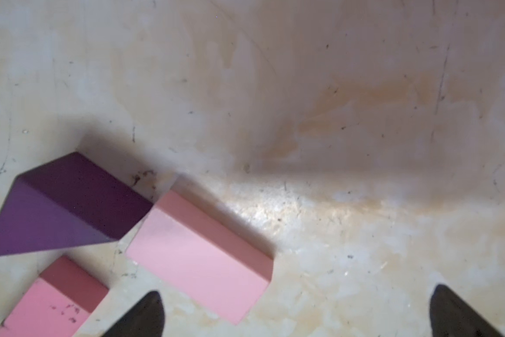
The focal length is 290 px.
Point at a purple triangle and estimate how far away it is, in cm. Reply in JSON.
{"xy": [68, 206], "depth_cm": 11.3}
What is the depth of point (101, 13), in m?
0.121
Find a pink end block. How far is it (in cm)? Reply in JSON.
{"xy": [65, 293], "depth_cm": 13.7}
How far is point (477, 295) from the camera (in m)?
0.147
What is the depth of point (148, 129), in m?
0.131
